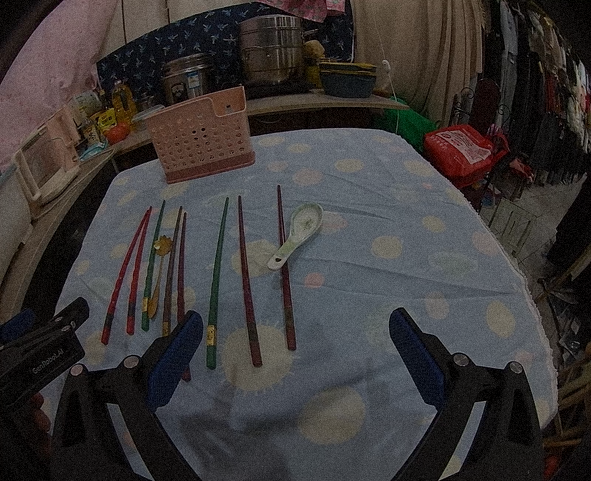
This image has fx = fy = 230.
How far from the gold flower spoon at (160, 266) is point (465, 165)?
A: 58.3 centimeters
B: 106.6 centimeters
B

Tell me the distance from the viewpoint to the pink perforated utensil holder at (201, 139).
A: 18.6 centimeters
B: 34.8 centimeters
B

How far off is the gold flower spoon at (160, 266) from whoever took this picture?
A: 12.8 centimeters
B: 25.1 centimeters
B

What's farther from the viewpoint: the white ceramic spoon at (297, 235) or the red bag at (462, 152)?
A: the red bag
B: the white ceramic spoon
A

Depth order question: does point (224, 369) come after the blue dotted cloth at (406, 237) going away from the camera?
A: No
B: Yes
A

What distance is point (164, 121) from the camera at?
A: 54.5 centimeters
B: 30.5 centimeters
B

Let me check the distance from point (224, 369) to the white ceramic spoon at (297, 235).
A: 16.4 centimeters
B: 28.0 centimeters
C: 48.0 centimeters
A

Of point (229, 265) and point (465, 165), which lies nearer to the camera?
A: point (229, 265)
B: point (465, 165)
A

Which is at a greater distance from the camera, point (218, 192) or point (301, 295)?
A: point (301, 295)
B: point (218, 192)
B

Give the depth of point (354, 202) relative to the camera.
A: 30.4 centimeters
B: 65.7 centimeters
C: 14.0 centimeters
A

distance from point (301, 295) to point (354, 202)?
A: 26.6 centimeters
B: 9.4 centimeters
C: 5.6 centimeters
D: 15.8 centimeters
D

